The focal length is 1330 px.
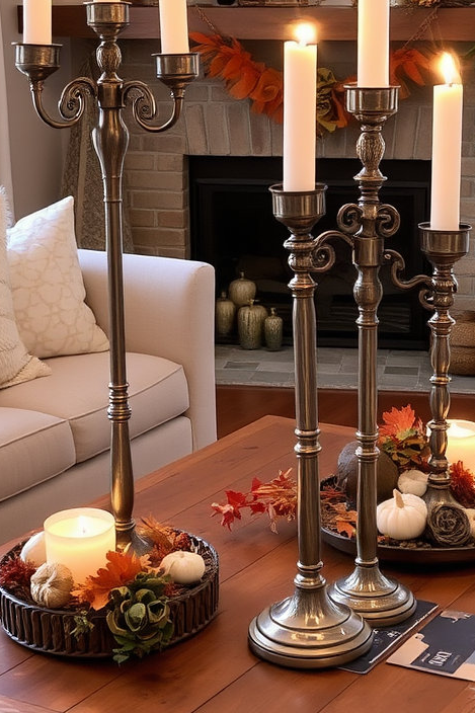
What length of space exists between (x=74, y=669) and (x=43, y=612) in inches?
3.4

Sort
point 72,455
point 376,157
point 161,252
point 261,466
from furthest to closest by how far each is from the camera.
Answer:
point 161,252 → point 72,455 → point 261,466 → point 376,157

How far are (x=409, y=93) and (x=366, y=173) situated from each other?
3.31 m

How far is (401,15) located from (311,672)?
10.4ft

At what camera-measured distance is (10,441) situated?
2861mm

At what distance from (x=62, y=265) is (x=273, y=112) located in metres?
1.77

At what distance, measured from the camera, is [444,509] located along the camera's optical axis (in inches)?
80.8

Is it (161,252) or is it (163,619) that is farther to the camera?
(161,252)

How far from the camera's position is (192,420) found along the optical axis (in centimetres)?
348

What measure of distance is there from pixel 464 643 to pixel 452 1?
311 cm

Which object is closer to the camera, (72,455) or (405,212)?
(72,455)

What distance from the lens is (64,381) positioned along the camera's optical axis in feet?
10.5

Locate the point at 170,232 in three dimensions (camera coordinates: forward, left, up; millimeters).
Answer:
(5278, 265, 494)

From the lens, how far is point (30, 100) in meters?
5.33

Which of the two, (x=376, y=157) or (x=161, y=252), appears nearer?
(x=376, y=157)

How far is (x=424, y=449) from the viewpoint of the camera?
2220 millimetres

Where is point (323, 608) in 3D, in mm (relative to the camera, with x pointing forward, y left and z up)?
(1782, -115, -332)

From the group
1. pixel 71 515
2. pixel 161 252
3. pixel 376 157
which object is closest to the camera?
pixel 376 157

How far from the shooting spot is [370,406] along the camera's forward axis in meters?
1.67

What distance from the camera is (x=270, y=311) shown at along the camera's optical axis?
5331 millimetres

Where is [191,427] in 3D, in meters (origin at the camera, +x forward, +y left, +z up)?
(3.47, 0.12, -0.18)

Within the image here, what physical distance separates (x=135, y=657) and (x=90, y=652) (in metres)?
0.06

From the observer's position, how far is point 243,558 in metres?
2.13
